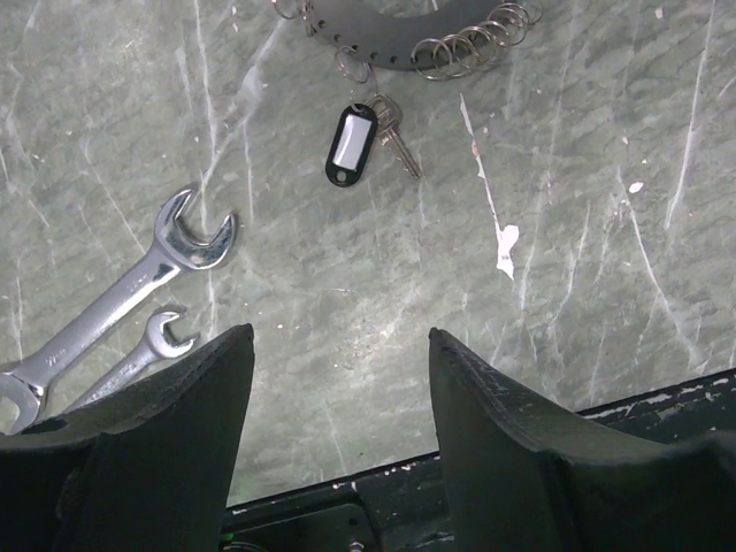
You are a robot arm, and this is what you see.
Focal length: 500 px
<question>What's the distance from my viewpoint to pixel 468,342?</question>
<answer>Approximately 321 mm</answer>
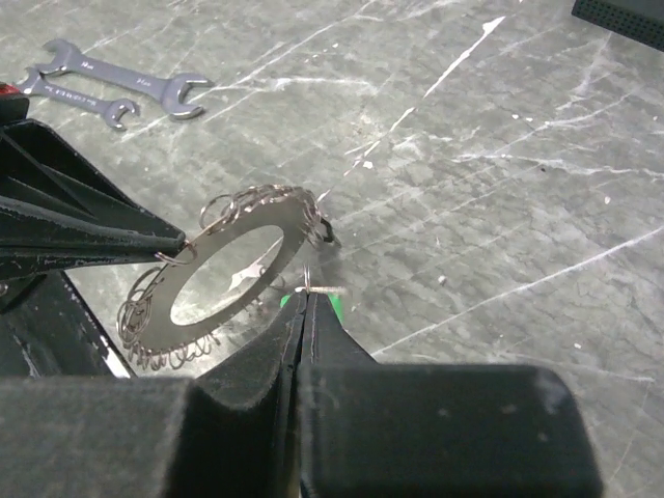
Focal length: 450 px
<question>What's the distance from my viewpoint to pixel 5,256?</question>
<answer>Approximately 157 mm</answer>
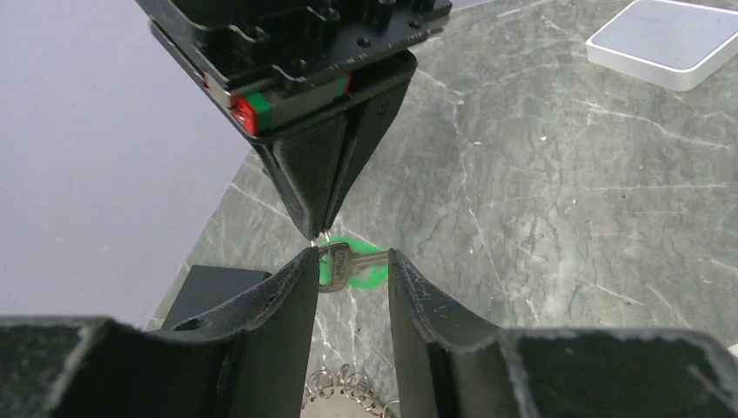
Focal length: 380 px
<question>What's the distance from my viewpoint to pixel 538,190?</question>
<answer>Approximately 340 mm</answer>
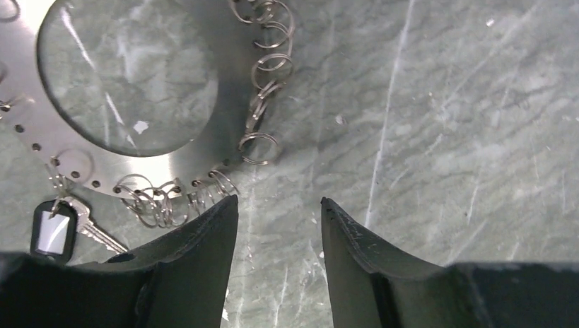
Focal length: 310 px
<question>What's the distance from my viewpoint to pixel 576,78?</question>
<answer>Approximately 187 mm</answer>
